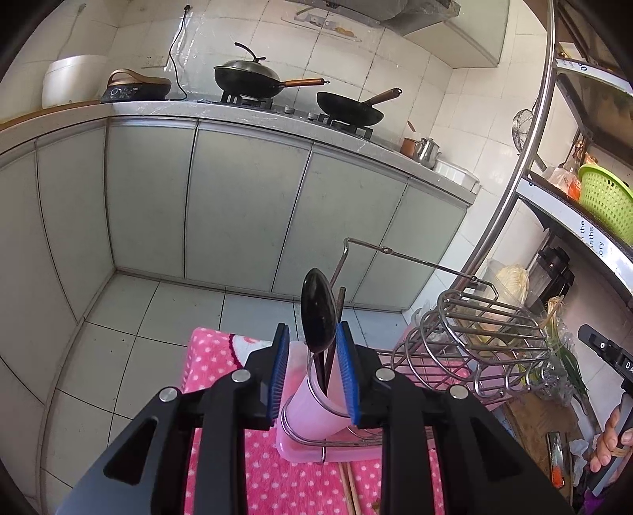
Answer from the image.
**Compute the depth of the translucent pink plastic cup at (312, 412) in camera coordinates. Report lengths in m.**
0.162 m

**Compute the depth of the surface at (143, 159) in camera coordinates. Report lengths in m.**
0.636 m

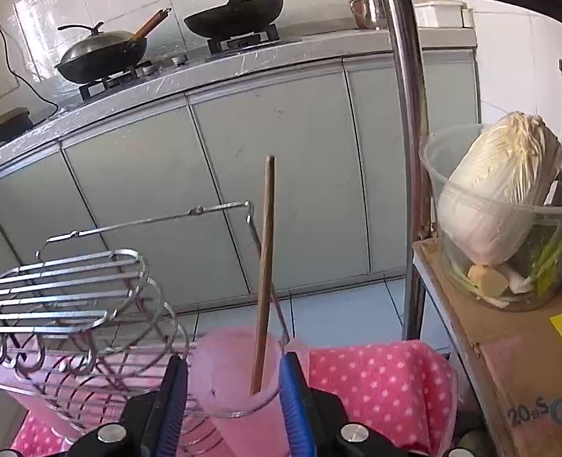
**Compute the depth of the pink cup at (240, 384) in camera coordinates. Report lengths in m.**
0.196 m

**Compute the depth of the metal shelf post at (406, 118) in camera coordinates. Report lengths in m.**
0.446 m

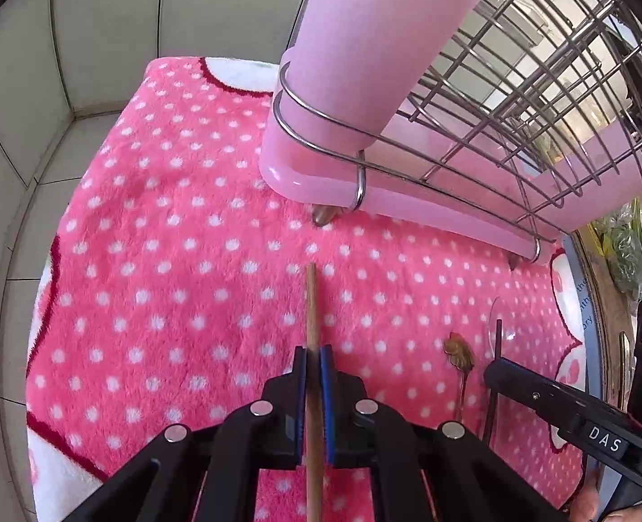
**Compute the depth of the pink dotted towel at (172, 259) in camera coordinates. Report lengths in m.**
0.125 m

**Compute the depth of the surface at (346, 276) in camera coordinates. Report lengths in m.**
0.154 m

